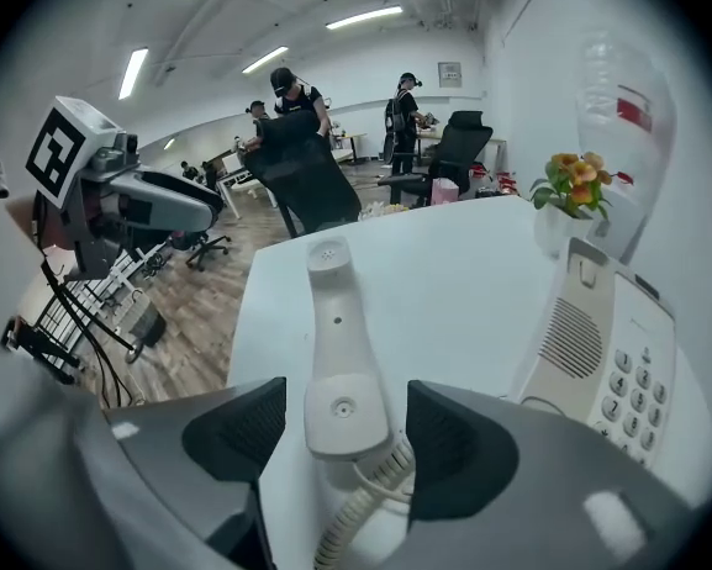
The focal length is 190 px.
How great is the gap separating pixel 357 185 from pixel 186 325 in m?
3.054

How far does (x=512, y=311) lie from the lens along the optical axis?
161 mm

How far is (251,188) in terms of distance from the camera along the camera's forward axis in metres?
1.030

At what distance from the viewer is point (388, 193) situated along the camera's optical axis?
2519 mm

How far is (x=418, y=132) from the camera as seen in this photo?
2.061 m

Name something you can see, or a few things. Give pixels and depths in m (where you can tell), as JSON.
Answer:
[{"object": "handset", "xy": [335, 339], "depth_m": 0.146}, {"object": "coiled cord", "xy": [353, 523]}]

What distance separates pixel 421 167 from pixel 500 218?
4.107 meters

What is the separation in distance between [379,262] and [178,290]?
2492mm

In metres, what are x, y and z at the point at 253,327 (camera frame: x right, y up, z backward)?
(-0.115, -0.048, -0.190)

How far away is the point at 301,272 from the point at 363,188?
3013mm

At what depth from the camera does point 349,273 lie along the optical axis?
18.4 cm

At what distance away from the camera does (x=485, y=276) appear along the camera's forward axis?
19.8 centimetres

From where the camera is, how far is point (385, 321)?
0.583 ft

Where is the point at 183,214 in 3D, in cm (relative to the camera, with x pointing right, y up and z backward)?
(-14.4, 6.1, -11.7)

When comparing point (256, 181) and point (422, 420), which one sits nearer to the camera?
point (422, 420)

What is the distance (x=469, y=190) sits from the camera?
4.573ft

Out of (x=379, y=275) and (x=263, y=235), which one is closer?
(x=379, y=275)

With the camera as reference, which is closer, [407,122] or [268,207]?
[407,122]
